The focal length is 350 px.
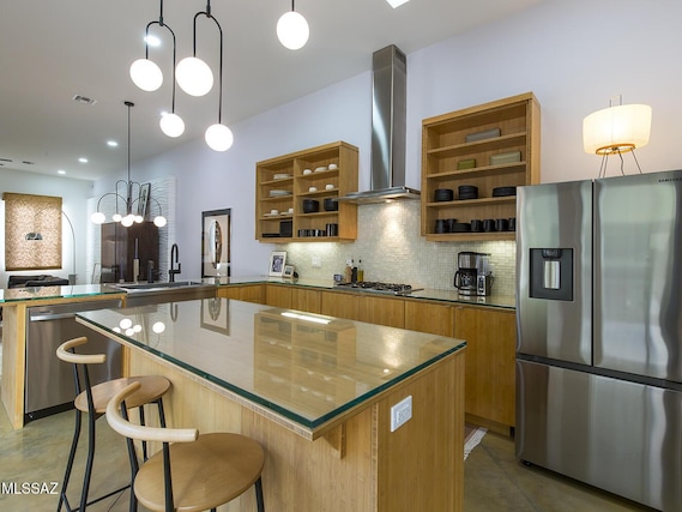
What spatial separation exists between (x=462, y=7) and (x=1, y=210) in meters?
10.3

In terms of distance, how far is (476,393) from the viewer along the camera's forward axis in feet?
8.82

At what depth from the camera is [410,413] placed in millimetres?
1176

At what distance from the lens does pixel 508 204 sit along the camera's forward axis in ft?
9.90

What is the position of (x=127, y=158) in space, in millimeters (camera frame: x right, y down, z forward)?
(-4724, -2148, 7712)

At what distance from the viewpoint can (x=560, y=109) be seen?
9.32 ft

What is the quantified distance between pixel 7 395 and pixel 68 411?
481mm

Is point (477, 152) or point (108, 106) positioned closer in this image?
point (477, 152)

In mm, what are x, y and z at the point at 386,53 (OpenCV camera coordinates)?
(461, -2054, 3576)

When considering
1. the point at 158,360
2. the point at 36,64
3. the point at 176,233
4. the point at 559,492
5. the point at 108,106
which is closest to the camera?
the point at 158,360

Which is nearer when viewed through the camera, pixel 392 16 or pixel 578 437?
pixel 578 437

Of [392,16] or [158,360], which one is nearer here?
[158,360]

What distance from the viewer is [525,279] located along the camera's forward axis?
2.25 meters

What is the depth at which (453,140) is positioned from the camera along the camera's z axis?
132 inches

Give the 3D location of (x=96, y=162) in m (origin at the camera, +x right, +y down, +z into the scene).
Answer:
(-5.54, -2.12, 7.88)

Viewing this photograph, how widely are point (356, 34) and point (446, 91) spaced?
102cm

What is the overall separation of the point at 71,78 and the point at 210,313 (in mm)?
3920

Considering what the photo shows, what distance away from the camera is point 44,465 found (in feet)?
7.16

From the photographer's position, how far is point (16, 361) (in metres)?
2.66

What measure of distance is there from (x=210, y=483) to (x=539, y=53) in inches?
145

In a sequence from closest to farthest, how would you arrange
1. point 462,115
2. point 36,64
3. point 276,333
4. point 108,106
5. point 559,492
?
point 276,333 → point 559,492 → point 462,115 → point 36,64 → point 108,106

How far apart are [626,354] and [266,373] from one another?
195 centimetres

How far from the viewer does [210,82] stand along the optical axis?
5.21ft
